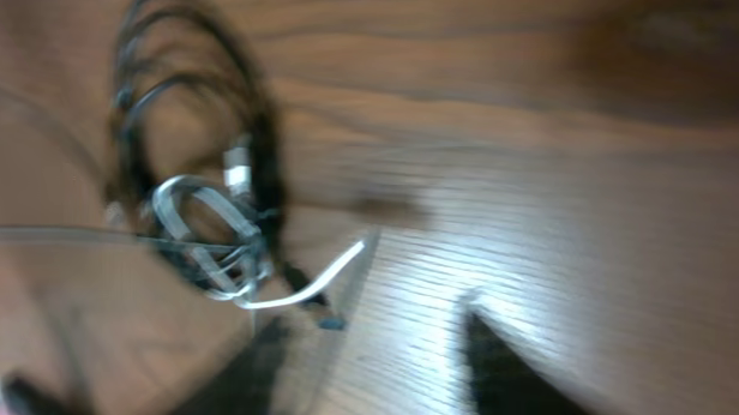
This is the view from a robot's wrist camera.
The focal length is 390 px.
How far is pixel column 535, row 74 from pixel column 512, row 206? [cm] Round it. 5
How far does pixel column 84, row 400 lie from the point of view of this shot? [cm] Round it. 47
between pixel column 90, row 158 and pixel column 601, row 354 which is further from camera pixel column 90, row 158
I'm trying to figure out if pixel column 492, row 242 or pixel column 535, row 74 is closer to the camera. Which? pixel column 535, row 74
